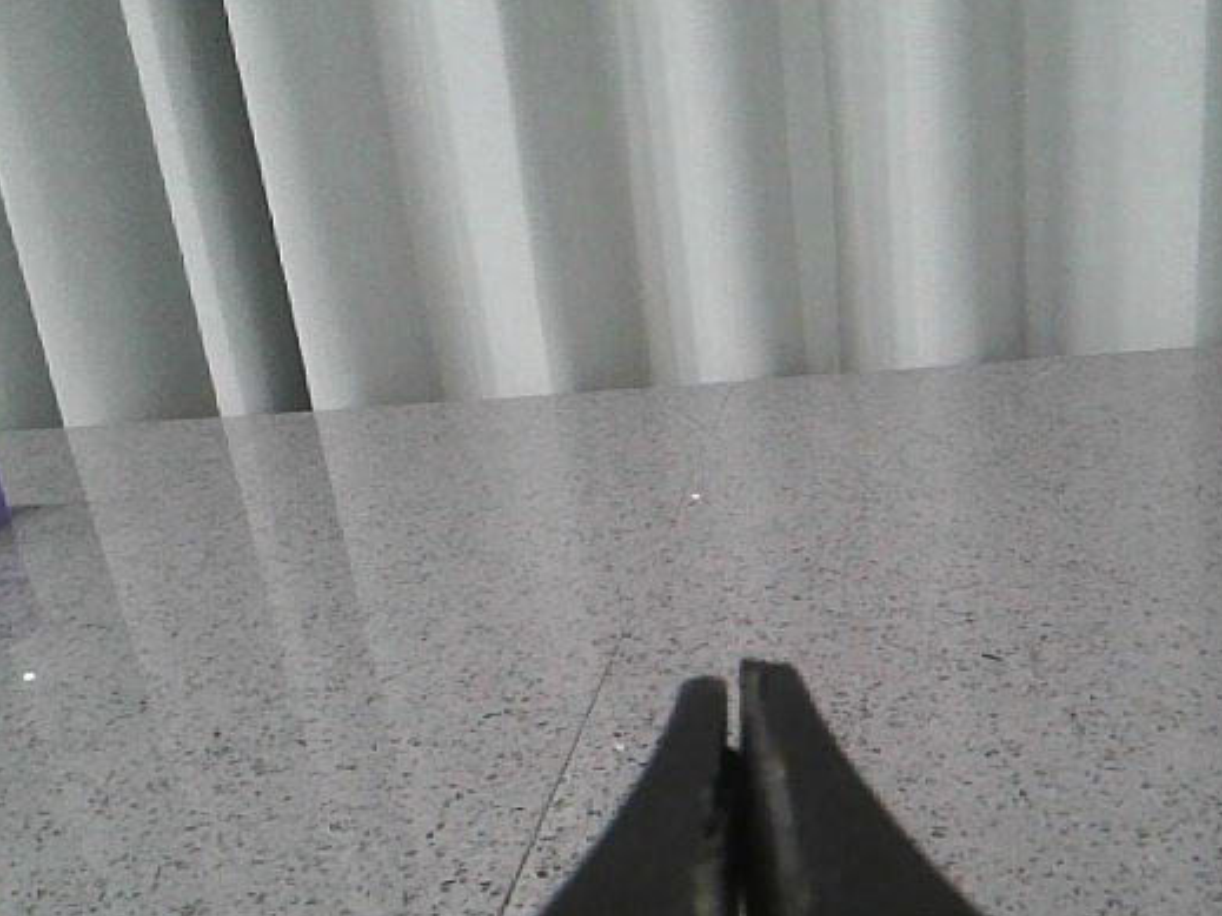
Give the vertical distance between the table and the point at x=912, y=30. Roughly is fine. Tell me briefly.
The point at x=912, y=30 is 8 in above the table.
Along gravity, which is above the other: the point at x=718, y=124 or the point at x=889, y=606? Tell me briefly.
The one that's higher is the point at x=718, y=124.
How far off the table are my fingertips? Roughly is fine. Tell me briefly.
The fingertips are 5 in off the table.
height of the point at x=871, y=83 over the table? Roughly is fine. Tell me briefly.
Measured up from the table, the point at x=871, y=83 is at 7 in.
